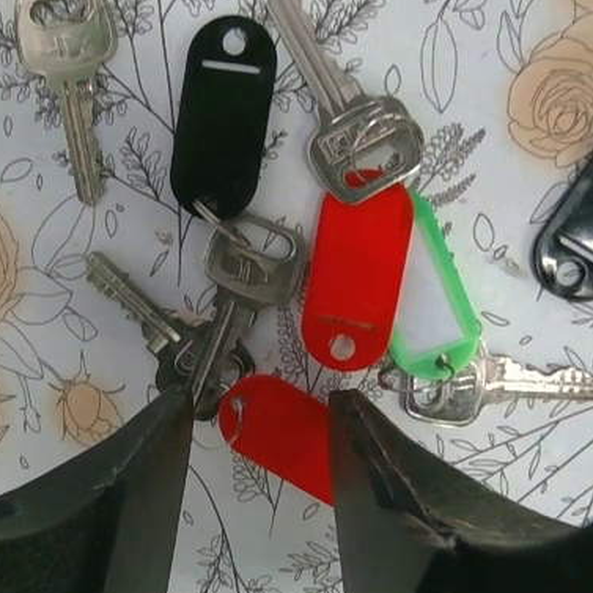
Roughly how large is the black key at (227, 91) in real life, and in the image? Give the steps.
True size ≈ 4.6 cm
Opposite edges: (208, 207), (240, 16)
Size in the image = √((240 − 208)² + (207 − 16)²) = 194 px
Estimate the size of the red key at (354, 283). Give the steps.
True size ≈ 4.2 cm
Opposite edges: (339, 368), (370, 198)
Size in the image = √((370 − 339)² + (368 − 198)²) = 173 px
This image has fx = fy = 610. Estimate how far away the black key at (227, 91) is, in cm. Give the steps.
Depth = focal length × true size / size in the image = 610 × 4.6 / 194 = 14.5 cm
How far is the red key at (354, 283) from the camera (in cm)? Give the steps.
Depth = focal length × true size / size in the image = 610 × 4.2 / 173 = 14.8 cm
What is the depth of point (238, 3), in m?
0.15
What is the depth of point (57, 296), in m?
0.16
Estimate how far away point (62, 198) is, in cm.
15.9
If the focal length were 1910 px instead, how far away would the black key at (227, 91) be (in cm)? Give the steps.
Depth = focal length × true size / size in the image = 1910 × 4.6 / 194 = 45.3 cm
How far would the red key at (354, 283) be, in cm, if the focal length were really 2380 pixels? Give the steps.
Depth = focal length × true size / size in the image = 2380 × 4.2 / 173 = 57.8 cm
